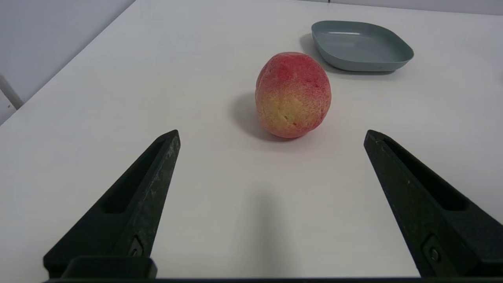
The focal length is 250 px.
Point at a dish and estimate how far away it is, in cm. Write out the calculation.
Position in the image: (361, 45)
Edges: (314, 44), (412, 49)
Apparent size = √((412 − 314)² + (49 − 44)²) = 98 px
Physical size ≈ 14.1 cm
Distance = focal length × physical size / apparent size = 250 × 14.1 / 98 = 36.0 cm
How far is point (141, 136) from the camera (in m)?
0.240
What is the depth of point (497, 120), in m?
0.287
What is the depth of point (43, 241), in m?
0.168
